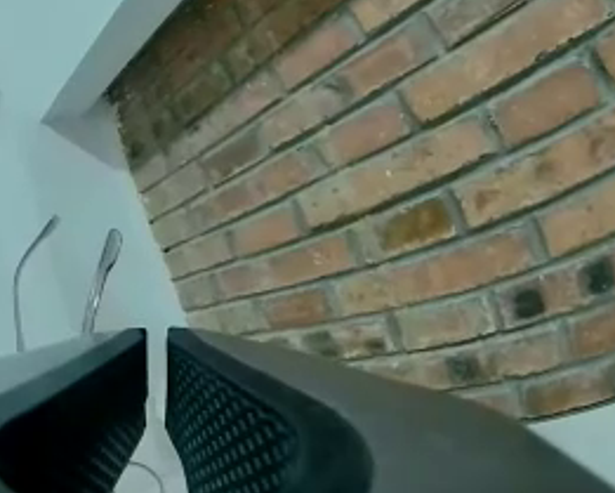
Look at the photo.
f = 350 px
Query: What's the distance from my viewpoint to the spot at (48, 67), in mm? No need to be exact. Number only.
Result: 423
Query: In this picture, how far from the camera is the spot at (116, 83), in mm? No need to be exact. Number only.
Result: 585
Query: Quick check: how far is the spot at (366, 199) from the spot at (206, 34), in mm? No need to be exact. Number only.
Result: 341
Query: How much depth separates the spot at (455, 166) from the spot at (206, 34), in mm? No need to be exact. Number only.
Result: 74
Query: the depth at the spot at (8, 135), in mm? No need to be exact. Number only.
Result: 462
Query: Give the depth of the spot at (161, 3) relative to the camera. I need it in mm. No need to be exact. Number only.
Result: 385
